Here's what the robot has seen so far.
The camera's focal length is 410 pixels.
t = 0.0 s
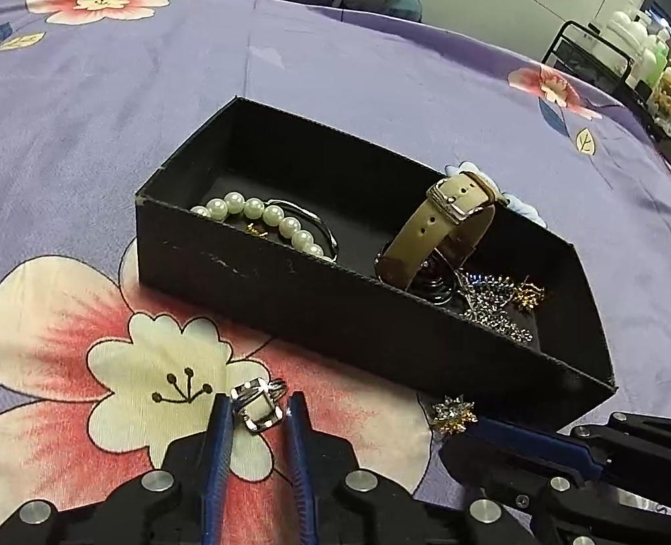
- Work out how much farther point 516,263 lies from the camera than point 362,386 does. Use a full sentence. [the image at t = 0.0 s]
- Seen from the camera, point 516,263 lies further off than point 362,386 by about 6.1cm.
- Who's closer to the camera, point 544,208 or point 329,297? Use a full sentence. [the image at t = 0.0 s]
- Between point 544,208 and point 329,297, the one more in the foreground is point 329,297.
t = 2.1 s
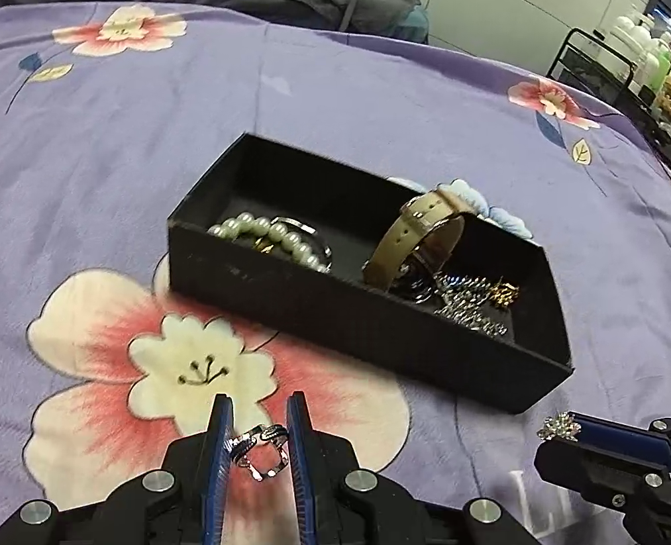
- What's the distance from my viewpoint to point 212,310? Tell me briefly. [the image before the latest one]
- Point 212,310 lies at roughly 14.2cm from the camera.
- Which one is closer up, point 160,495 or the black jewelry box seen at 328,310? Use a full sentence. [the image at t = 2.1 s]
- When point 160,495 and the black jewelry box seen at 328,310 are compared by distance to the camera, the closer is point 160,495.
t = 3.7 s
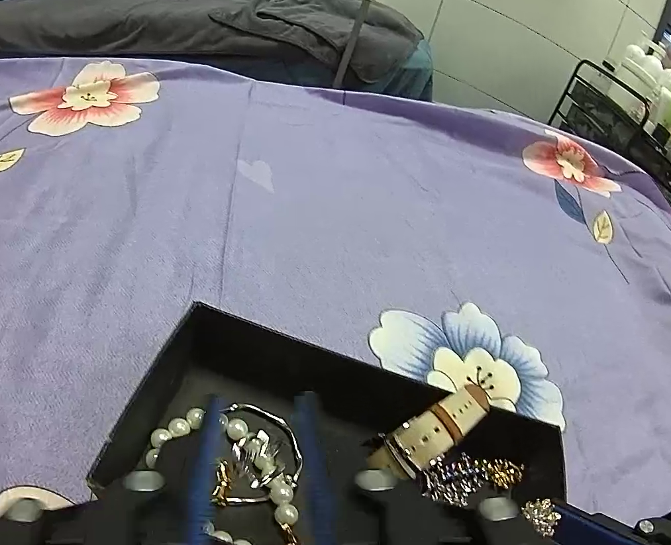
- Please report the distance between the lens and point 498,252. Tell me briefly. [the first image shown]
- The camera sees point 498,252 at a depth of 20.5cm.
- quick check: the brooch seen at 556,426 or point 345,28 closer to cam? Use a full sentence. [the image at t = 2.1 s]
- The nearer to the camera, of the brooch seen at 556,426 and point 345,28, is the brooch seen at 556,426.
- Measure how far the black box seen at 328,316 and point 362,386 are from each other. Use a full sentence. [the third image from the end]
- The direct distance between the black box seen at 328,316 and point 362,386 works out to 3.3cm.
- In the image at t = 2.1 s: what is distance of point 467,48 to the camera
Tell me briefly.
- Looking through the camera, point 467,48 is about 126.0cm away.
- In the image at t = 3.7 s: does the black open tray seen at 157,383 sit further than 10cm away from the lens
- yep
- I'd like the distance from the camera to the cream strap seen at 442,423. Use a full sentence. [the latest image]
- From where the picture was taken, the cream strap seen at 442,423 is about 14.2cm away.
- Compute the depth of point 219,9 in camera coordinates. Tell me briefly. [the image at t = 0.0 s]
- From the lens, point 219,9 is about 37.6cm away.
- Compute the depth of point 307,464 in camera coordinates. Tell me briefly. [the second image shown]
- Along the camera's viewing axis, point 307,464 is 8.5cm out.
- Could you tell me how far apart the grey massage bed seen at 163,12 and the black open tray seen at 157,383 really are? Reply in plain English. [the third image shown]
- Straight-line distance, the grey massage bed seen at 163,12 to the black open tray seen at 157,383: 82.1cm.
